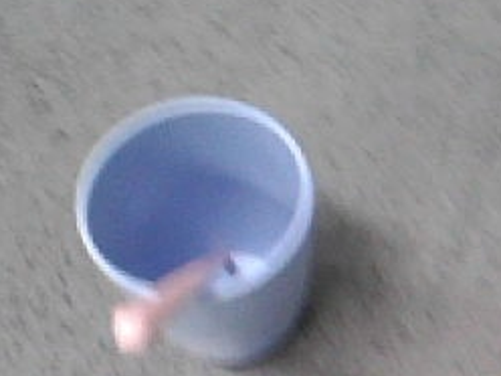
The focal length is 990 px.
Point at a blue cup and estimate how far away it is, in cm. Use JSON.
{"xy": [196, 176], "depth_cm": 37.9}
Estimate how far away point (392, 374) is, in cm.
41.9
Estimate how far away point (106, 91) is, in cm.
48.1
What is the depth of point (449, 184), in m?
0.459
